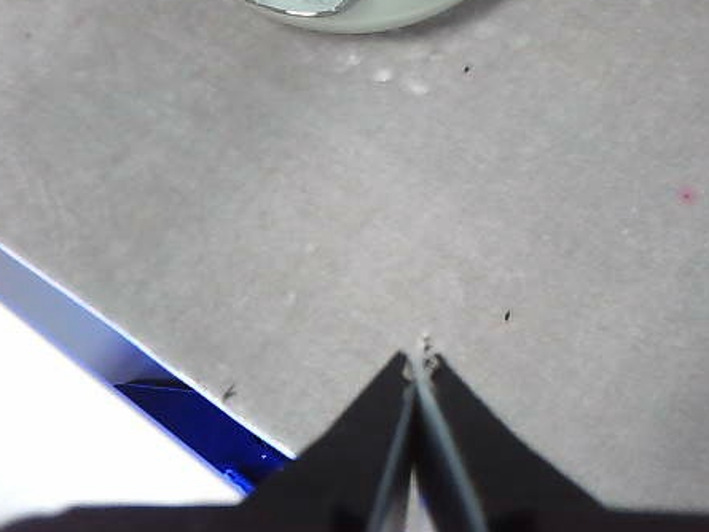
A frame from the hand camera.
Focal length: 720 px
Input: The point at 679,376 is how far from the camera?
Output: Around 38.5 cm.
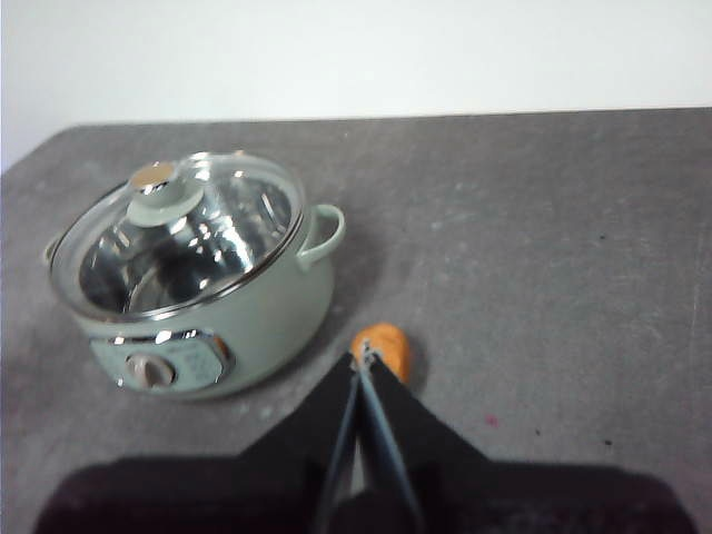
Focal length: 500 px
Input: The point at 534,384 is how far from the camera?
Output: Around 44.2 cm.
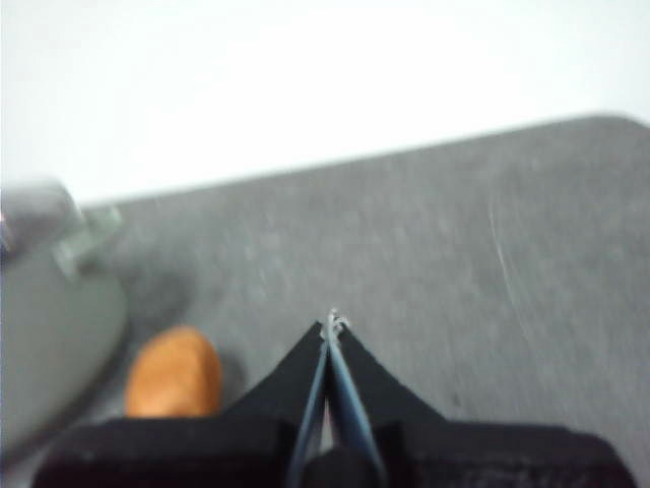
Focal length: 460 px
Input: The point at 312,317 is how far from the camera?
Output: Around 41.1 cm.
